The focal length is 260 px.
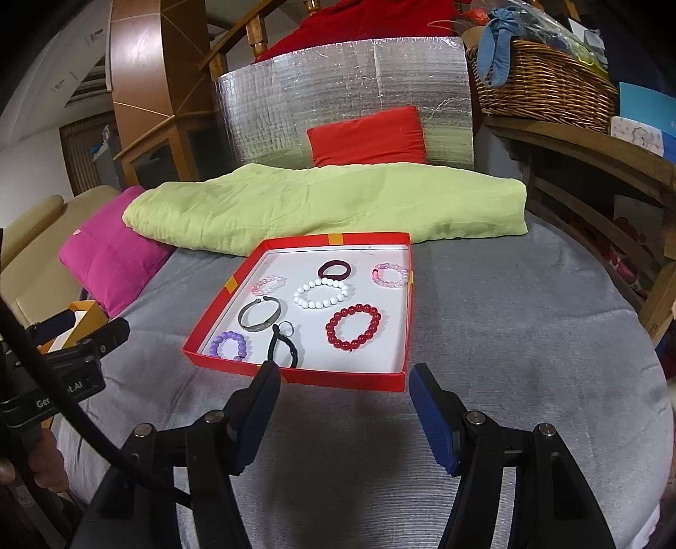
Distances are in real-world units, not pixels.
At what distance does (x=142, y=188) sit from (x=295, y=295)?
2.506 ft

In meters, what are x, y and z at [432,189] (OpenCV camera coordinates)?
(0.165, -0.199, 0.427)

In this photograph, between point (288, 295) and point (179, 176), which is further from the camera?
point (179, 176)

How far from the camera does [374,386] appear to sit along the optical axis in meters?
0.226

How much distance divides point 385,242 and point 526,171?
866mm

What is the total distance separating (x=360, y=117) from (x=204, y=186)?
618 mm

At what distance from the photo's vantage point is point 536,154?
0.679 m

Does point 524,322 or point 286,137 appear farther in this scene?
point 286,137

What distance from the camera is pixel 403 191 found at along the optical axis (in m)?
0.449

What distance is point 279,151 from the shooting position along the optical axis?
36.35 inches

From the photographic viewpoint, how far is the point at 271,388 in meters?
0.098

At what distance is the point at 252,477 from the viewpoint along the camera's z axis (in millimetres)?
174

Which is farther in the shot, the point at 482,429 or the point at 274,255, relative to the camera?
the point at 274,255

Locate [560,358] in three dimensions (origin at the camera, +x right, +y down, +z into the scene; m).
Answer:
(0.243, 0.067, 0.207)

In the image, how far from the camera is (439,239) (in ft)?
1.426

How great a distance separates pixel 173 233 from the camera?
0.459 m

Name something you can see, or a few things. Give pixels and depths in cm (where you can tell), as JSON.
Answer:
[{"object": "red tray", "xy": [296, 376], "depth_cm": 23.8}, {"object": "bracelets", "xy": [354, 327]}]

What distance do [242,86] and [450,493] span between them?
1249mm
